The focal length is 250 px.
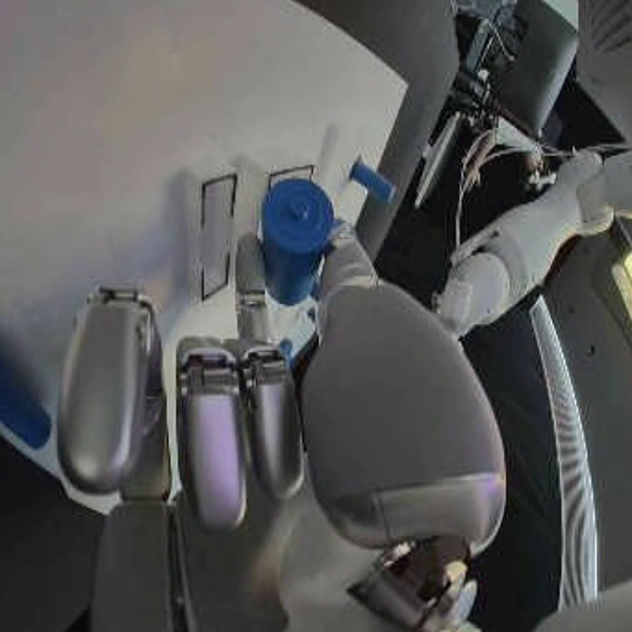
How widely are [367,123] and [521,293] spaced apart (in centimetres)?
32.0

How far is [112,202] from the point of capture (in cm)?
6.6

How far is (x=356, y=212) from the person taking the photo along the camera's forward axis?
320 millimetres

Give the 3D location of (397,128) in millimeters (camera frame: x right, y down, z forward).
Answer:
(111, -200, 287)

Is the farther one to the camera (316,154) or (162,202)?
(316,154)

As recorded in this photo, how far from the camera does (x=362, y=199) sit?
313mm

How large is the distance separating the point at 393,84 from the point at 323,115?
12.7cm

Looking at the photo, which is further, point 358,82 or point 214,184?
point 358,82

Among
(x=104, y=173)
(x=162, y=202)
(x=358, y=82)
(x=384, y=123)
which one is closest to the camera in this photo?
(x=104, y=173)

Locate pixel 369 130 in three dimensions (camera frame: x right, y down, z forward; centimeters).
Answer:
(5.4, -14.4, 21.3)

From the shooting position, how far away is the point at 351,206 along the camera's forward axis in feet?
0.919

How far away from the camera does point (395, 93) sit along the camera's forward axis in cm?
22.1

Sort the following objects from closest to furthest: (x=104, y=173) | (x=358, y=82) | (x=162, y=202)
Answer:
(x=104, y=173)
(x=162, y=202)
(x=358, y=82)

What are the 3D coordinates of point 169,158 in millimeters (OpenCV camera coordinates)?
(-56, -49, 78)

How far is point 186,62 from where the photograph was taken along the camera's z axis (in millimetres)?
62

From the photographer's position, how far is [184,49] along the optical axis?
0.058 m

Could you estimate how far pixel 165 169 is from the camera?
79mm

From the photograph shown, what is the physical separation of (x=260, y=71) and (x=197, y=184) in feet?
0.170

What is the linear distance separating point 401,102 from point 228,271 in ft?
0.870

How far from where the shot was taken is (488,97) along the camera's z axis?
0.500 m

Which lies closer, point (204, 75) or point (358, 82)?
point (204, 75)

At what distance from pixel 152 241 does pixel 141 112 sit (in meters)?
0.045

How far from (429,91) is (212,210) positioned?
430 mm
